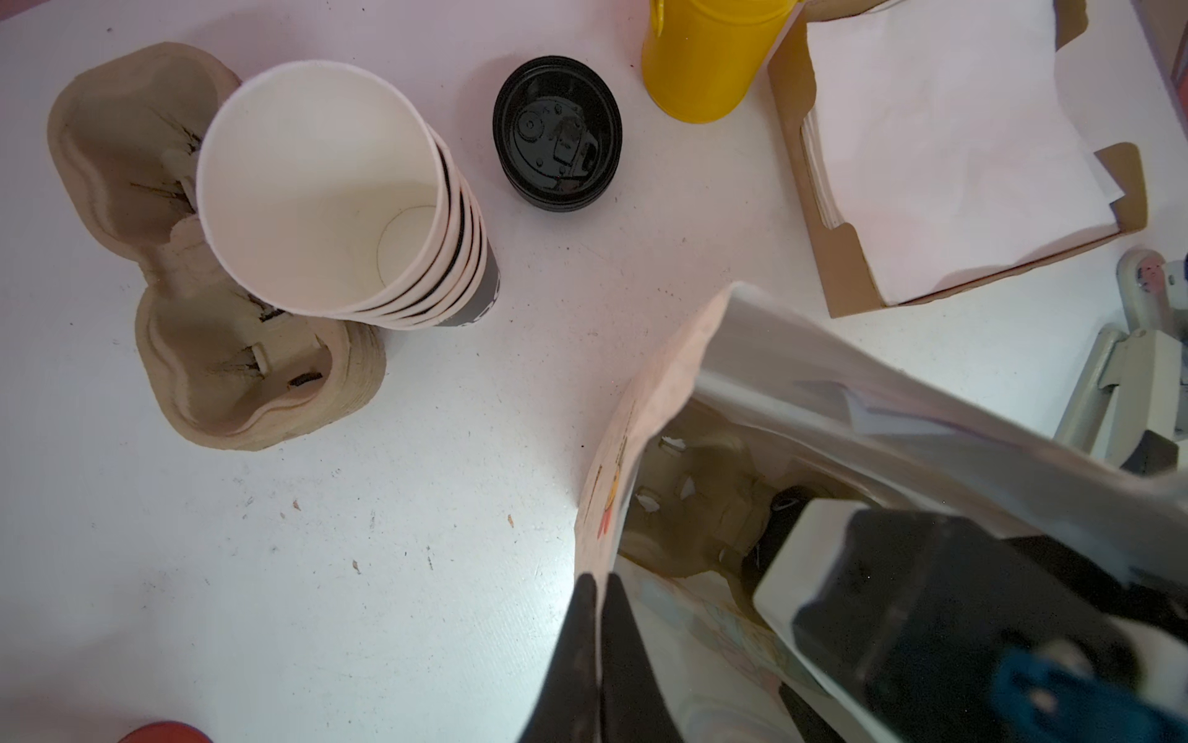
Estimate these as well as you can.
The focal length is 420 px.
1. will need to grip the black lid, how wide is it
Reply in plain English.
About 3.6 inches across.
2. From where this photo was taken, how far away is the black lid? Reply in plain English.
Estimated at 12.1 inches.
